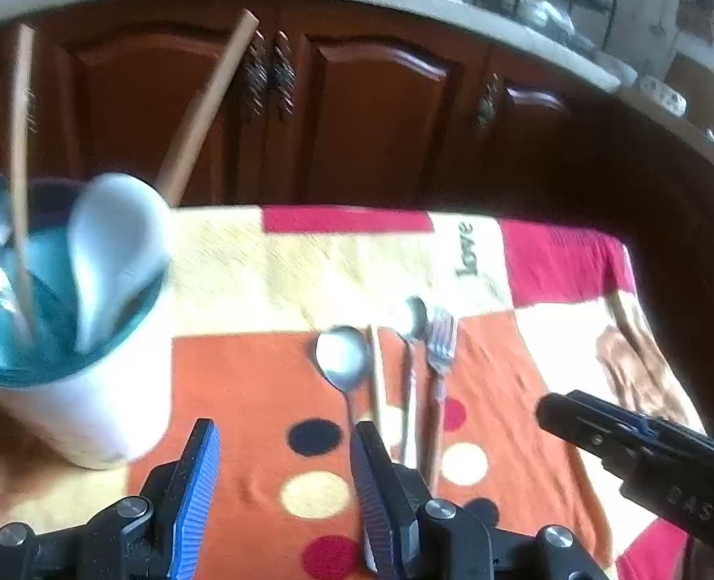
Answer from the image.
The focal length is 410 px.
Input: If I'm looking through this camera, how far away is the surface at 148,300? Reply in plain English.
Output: Approximately 0.16 metres.
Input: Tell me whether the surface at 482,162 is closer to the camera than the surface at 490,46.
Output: no
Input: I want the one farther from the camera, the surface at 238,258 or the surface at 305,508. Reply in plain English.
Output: The surface at 238,258, I'd say.
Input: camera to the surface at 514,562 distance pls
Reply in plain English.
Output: That's 0.07 metres.
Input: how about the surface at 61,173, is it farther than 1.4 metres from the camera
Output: no
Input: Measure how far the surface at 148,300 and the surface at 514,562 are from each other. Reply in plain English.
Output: It's about 0.16 metres.
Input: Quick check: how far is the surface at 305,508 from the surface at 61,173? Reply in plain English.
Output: About 0.71 metres, straight-line.
